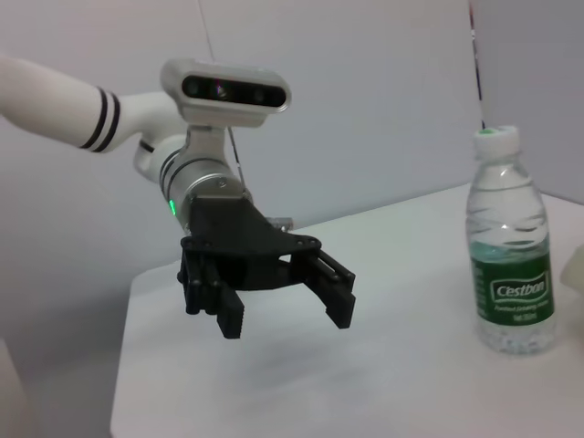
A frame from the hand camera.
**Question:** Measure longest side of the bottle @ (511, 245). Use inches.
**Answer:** 7.0 in

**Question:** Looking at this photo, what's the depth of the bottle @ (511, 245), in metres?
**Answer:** 0.415 m

